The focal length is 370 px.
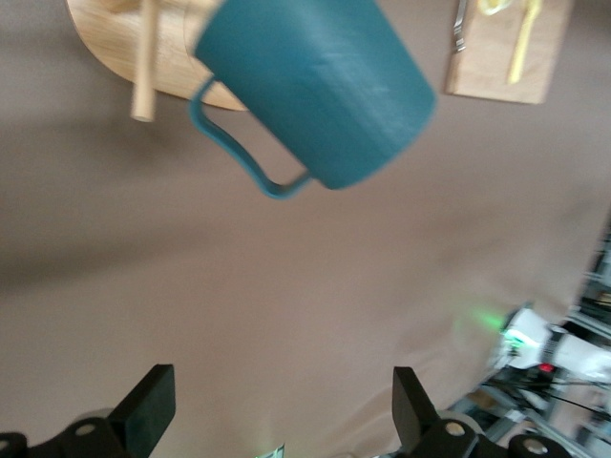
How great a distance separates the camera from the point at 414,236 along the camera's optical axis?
0.706 metres

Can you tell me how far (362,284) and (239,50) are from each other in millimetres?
536

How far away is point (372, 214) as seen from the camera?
609 millimetres

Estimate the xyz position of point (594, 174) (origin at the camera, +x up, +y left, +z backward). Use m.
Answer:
(0.200, -0.971, -1.245)

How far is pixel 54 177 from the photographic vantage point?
32.9 cm

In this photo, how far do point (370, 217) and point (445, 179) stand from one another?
0.653ft

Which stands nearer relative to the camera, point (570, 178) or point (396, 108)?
point (396, 108)

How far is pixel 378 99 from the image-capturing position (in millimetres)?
175

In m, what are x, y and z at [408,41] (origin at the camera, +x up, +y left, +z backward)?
(0.277, -0.144, -0.530)

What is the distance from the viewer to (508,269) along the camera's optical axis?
1.063 metres

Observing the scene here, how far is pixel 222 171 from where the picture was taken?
42.5cm

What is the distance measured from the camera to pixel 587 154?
113.5 centimetres

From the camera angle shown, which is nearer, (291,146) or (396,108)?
(396,108)

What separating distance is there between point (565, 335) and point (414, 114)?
1253mm

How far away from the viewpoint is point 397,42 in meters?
0.181

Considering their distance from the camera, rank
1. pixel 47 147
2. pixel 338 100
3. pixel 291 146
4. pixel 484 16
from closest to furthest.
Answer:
pixel 338 100, pixel 291 146, pixel 47 147, pixel 484 16

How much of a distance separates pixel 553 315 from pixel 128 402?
180.8 centimetres

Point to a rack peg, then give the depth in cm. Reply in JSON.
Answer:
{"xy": [146, 67], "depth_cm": 20.9}

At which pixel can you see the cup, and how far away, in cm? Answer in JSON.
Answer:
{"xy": [315, 91], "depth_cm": 17.0}
